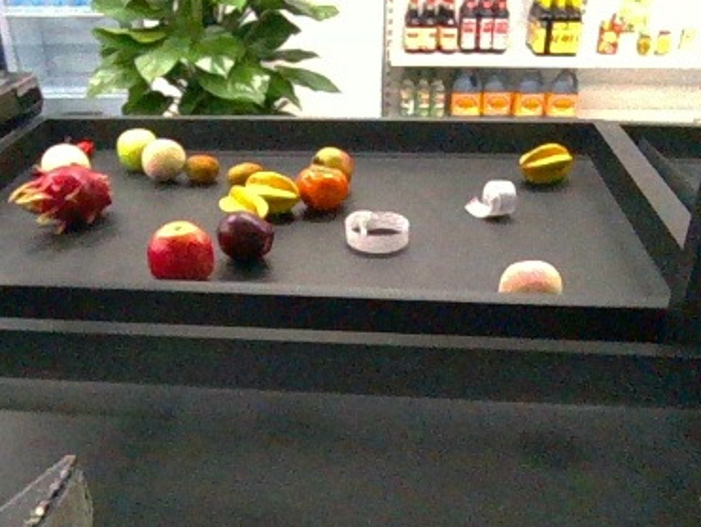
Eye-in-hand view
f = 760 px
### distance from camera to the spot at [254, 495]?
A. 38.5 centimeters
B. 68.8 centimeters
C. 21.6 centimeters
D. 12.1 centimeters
B

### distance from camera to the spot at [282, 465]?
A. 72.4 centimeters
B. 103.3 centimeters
A

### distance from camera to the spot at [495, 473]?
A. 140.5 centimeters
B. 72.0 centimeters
B

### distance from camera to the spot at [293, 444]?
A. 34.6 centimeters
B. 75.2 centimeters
B

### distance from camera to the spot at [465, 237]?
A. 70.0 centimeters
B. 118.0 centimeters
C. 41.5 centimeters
B

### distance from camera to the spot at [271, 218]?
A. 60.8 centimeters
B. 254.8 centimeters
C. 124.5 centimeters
C

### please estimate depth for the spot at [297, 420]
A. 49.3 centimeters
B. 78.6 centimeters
B

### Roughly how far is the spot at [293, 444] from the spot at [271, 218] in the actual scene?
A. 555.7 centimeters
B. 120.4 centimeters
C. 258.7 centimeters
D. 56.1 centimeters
D

